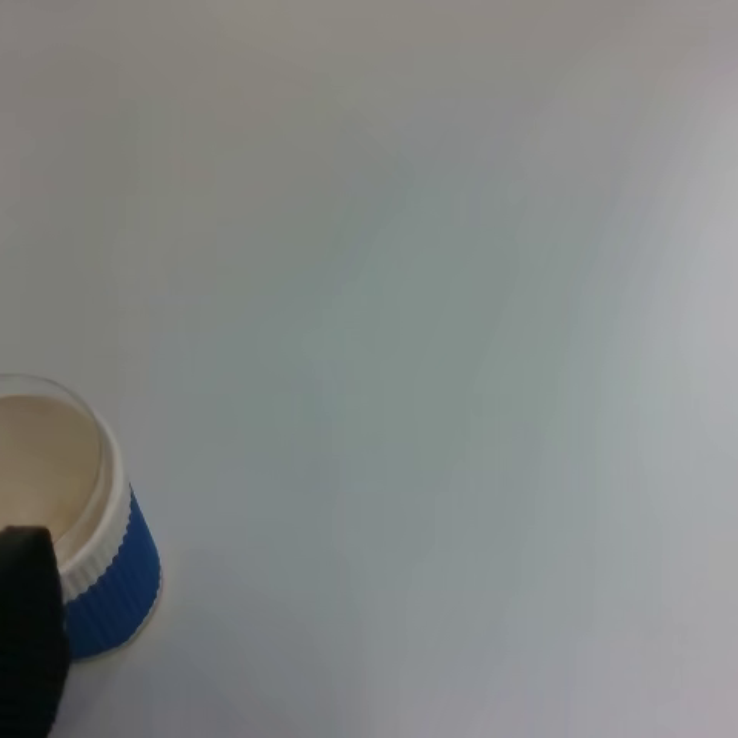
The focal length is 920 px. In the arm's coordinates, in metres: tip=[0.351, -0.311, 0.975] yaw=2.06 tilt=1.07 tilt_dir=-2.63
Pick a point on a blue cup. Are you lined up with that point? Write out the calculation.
Blue cup: pixel (119, 591)
Spot straight below the gripper: below the picture
Gap right in the picture: about -0.110 m
Gap up in the picture: about 0.091 m
Picture right, in the arm's axes = (cos(yaw), sin(yaw)) = (cos(2.06), sin(2.06)) = (-0.470, 0.883)
Picture up, in the arm's axes = (-sin(yaw), cos(yaw)) = (-0.883, -0.470)
Move = gap right * picture right + gap up * picture up = -0.110 * (-0.470, 0.883) + 0.091 * (-0.883, -0.470) = (-0.029, -0.140) m
Target = tip + move = (0.351, -0.311) + (-0.029, -0.140) = (0.322, -0.451) m
Distance to move = sqrt((-0.029)^2 + (-0.140)^2) = 0.143 m
Lined up (within 0.02 m)? 0.143 >= 0.02, so no
